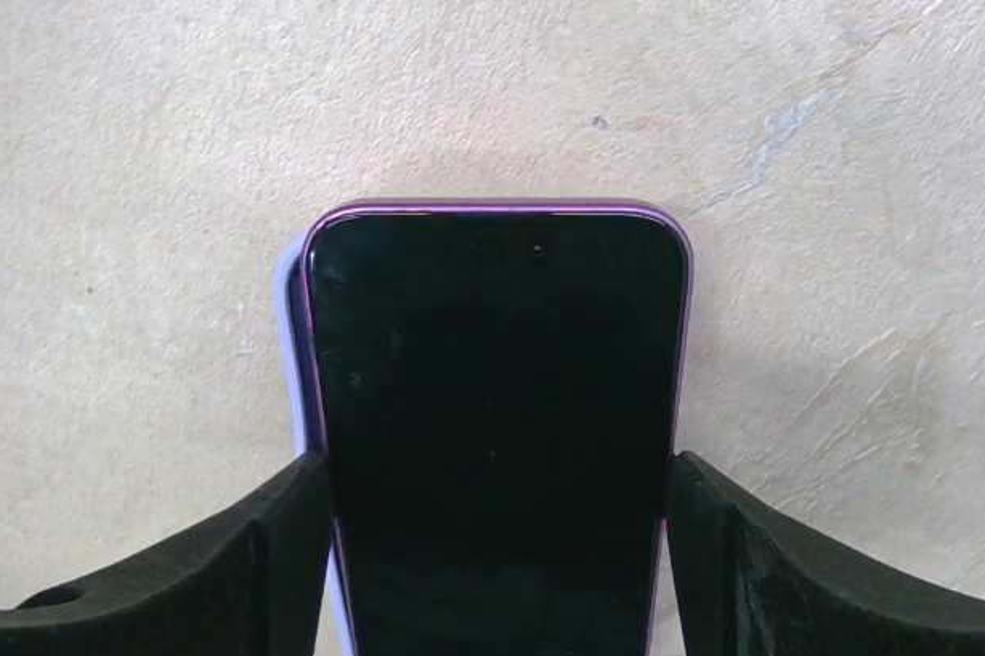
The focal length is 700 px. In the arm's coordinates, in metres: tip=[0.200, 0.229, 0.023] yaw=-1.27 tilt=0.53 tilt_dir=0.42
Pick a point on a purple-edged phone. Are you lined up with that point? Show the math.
Purple-edged phone: pixel (488, 313)
Spot straight below the gripper: (501, 467)
Error right in the picture: about -0.002 m
Error up in the picture: about 0.035 m
Picture right, in the arm's axes = (cos(yaw), sin(yaw)) = (cos(-1.27), sin(-1.27)) = (0.296, -0.955)
Picture up, in the arm's axes = (-sin(yaw), cos(yaw)) = (0.955, 0.296)
Move = error right * picture right + error up * picture up = -0.002 * (0.296, -0.955) + 0.035 * (0.955, 0.296) = (0.033, 0.012) m
Goal = tip + move = (0.200, 0.229) + (0.033, 0.012) = (0.233, 0.241) m
Distance to move = sqrt(0.033^2 + 0.012^2) = 0.035 m
Lined up (within 0.02 m)? 0.035 >= 0.02, so no
